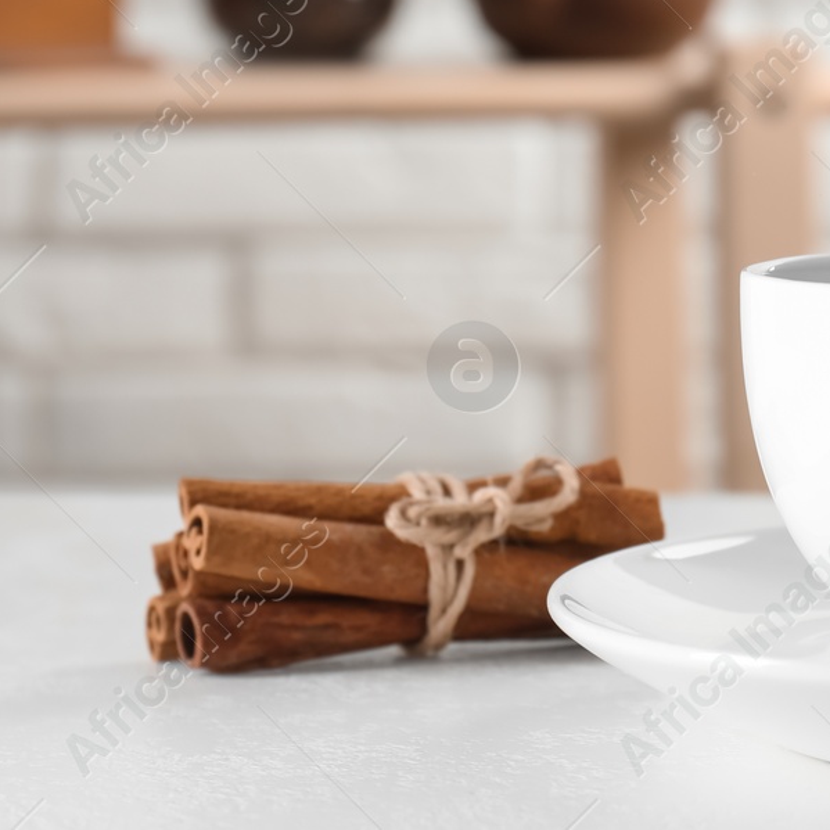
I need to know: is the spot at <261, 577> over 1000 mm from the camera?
nope
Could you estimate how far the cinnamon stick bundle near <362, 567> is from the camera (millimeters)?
approximately 533 mm
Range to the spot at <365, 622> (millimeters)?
approximately 534 mm
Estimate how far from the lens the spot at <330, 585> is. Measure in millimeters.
approximately 529 mm
